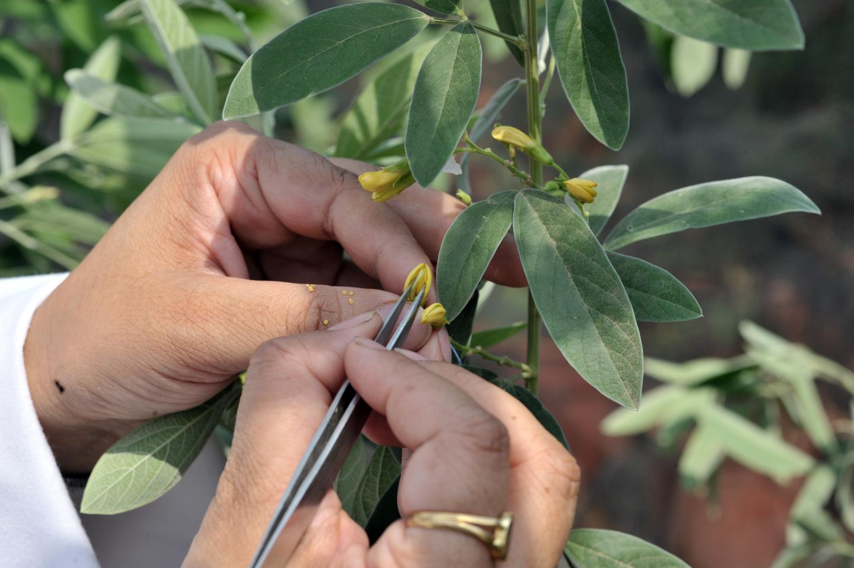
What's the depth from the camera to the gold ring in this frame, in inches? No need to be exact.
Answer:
roughly 9 inches
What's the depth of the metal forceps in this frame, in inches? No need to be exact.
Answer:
roughly 9 inches
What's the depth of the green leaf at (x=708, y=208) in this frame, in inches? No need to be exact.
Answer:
roughly 11 inches
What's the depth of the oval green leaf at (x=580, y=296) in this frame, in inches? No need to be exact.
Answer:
roughly 10 inches
